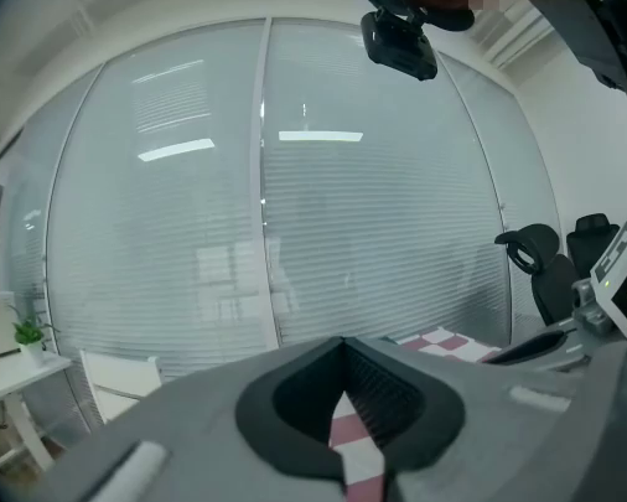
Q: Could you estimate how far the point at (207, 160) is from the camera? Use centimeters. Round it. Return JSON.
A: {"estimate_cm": 51}
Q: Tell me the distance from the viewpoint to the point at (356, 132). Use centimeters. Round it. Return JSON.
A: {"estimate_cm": 57}
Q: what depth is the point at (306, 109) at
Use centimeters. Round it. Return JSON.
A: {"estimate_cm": 56}
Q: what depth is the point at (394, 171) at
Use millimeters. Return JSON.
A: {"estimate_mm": 574}
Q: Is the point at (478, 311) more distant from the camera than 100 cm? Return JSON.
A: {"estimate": false}
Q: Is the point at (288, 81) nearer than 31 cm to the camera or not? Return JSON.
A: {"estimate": false}
